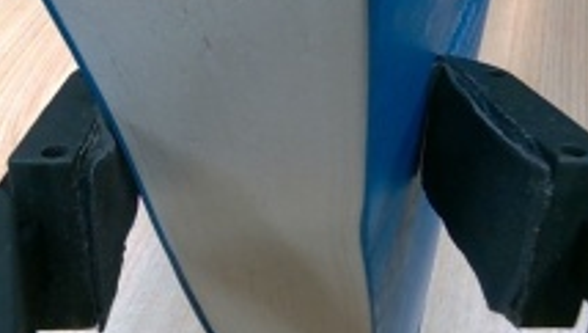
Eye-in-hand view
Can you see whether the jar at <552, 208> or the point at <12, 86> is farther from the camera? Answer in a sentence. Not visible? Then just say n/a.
n/a
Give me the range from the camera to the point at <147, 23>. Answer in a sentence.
From the lens, the point at <147, 23> is about 2.6 in away.
